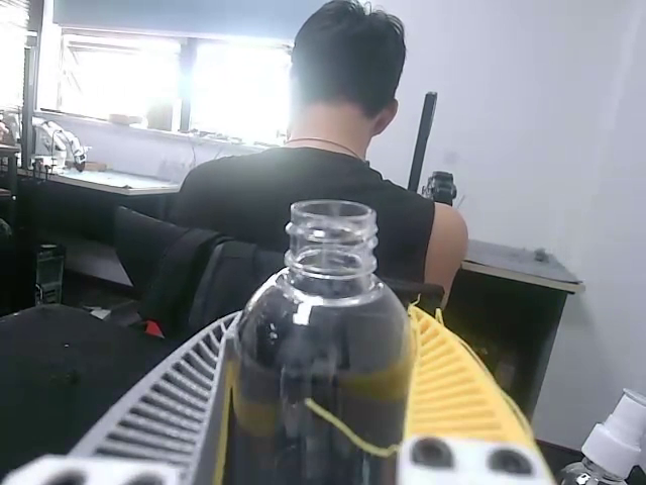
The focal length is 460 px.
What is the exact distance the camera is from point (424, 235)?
64.0 cm

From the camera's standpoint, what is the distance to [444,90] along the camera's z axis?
6.913ft

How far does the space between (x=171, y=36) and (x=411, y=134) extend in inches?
54.95

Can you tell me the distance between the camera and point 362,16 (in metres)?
0.679

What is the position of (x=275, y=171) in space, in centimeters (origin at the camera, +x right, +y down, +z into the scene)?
(-5.1, -9.2, 63.7)

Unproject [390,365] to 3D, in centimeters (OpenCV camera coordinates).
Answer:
(1.8, 2.8, 10.2)

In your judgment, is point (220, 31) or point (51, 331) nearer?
point (51, 331)

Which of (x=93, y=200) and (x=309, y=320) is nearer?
(x=309, y=320)

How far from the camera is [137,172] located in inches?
102.21

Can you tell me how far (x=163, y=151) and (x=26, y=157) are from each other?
30.75 inches

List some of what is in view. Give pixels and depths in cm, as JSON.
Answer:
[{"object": "open-necked bottle", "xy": [321, 345], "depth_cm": 9.9}]

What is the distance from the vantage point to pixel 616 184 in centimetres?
172.6

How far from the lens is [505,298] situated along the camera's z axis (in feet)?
6.019

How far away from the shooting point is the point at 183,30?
2435 mm

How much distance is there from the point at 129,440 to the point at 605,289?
6.323 ft

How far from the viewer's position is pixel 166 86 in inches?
99.57

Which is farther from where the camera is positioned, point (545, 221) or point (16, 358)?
point (545, 221)
